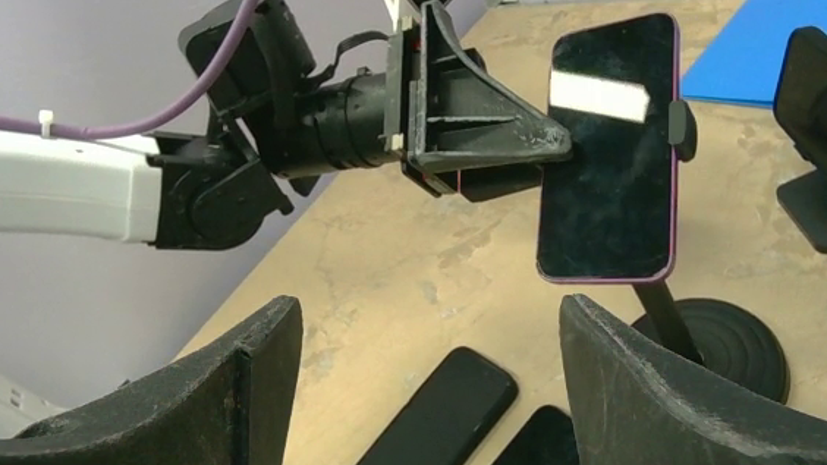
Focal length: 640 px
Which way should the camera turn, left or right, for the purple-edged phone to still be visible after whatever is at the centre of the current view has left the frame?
right
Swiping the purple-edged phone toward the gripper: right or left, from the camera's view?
left
